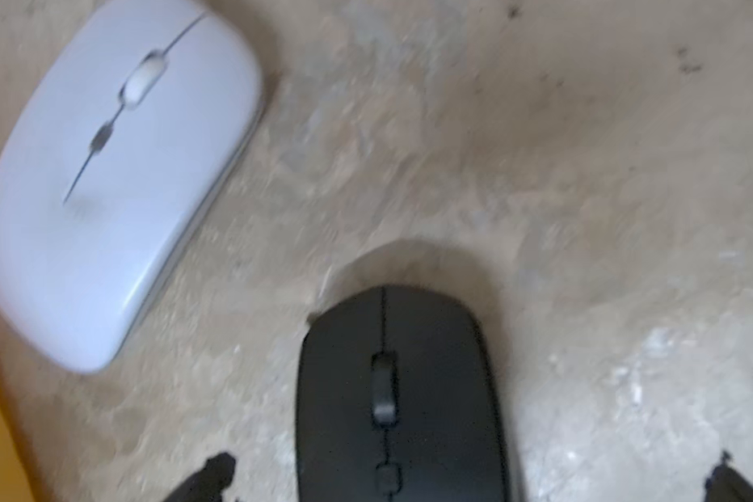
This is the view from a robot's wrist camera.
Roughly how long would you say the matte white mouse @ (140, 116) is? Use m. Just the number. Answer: 0.105
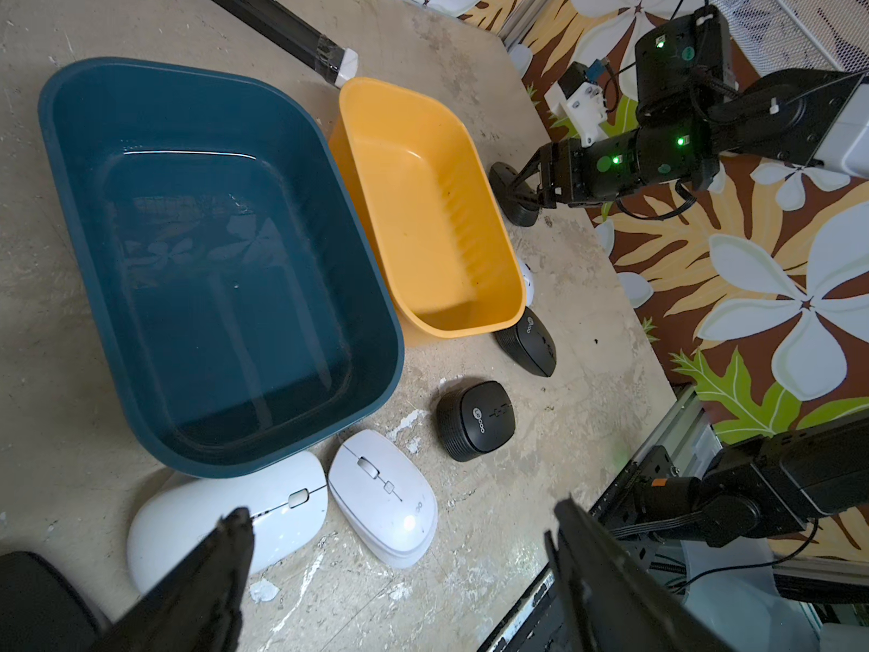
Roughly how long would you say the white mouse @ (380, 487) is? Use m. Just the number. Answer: 0.093
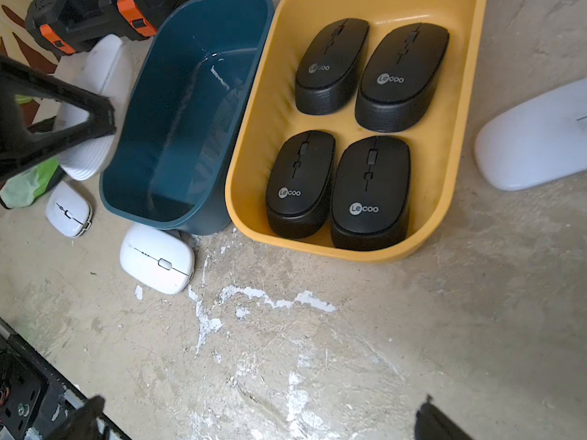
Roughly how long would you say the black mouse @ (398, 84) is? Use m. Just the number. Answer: 0.095
